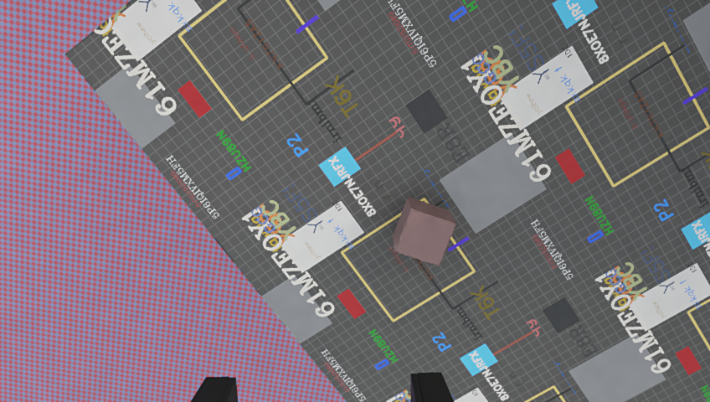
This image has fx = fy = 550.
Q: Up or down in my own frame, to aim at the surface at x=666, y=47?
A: Up.
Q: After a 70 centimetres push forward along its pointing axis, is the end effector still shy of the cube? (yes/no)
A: No.
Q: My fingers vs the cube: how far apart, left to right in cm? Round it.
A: Right by 6 centimetres.
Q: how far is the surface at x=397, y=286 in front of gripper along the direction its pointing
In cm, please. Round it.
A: Around 34 centimetres.
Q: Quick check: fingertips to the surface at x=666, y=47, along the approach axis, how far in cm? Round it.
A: Around 33 centimetres.
